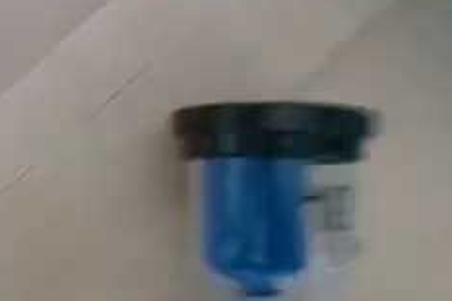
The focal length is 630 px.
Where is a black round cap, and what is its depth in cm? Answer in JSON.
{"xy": [239, 129], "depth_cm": 13.5}
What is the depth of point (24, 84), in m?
0.154
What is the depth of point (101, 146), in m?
0.159
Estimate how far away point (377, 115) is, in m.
0.175
